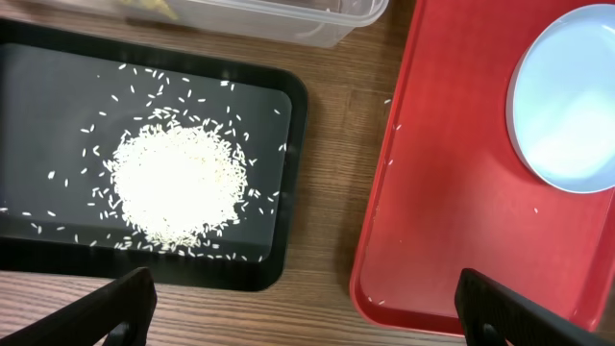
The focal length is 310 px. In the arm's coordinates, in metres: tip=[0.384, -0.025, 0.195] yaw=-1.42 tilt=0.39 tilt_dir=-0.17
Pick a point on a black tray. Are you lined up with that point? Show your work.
Black tray: pixel (48, 107)
Spot straight below the gripper: (278, 190)
Error right in the picture ≈ -0.194 m
Error up in the picture ≈ 0.072 m
Picture right, in the arm's axes = (cos(yaw), sin(yaw)) = (cos(-1.42), sin(-1.42)) = (0.150, -0.989)
Picture up, in the arm's axes = (-sin(yaw), cos(yaw)) = (0.989, 0.150)
Move = error right * picture right + error up * picture up = -0.194 * (0.150, -0.989) + 0.072 * (0.989, 0.150) = (0.042, 0.203) m
Target = tip + move = (0.384, -0.025) + (0.042, 0.203) = (0.426, 0.178) m
Distance to move = sqrt(0.042^2 + 0.203^2) = 0.207 m
Lined up (within 0.02 m)? 0.207 >= 0.02, so no
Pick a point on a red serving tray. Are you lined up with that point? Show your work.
Red serving tray: pixel (464, 211)
Spot straight below the gripper: (278, 190)
Error right in the picture ≈ 0.194 m
Error up in the picture ≈ -0.025 m
Picture right, in the arm's axes = (cos(yaw), sin(yaw)) = (cos(-1.42), sin(-1.42)) = (0.150, -0.989)
Picture up, in the arm's axes = (-sin(yaw), cos(yaw)) = (0.989, 0.150)
Move = error right * picture right + error up * picture up = 0.194 * (0.150, -0.989) + (-0.025) * (0.989, 0.150) = (0.004, -0.196) m
Target = tip + move = (0.384, -0.025) + (0.004, -0.196) = (0.388, -0.221) m
Distance to move = sqrt(0.004^2 + (-0.196)^2) = 0.196 m
Lined up (within 0.02 m)? 0.196 >= 0.02, so no
